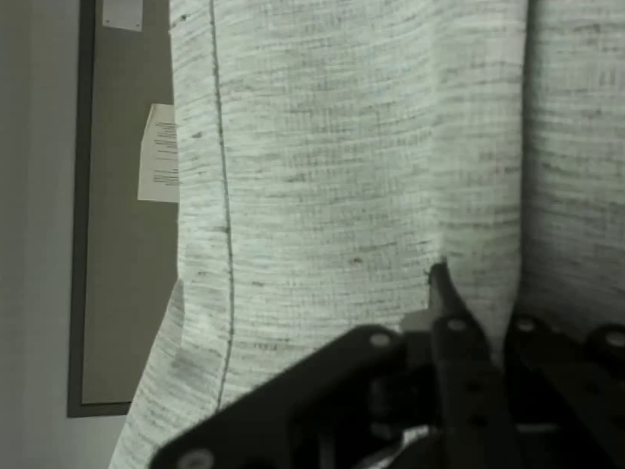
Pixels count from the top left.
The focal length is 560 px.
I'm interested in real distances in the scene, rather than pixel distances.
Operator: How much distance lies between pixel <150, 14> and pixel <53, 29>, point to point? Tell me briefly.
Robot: Estimated: 0.26 meters.
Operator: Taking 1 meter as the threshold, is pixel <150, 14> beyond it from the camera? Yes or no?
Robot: Yes
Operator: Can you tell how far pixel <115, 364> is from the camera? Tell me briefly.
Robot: Approximately 1.70 meters.
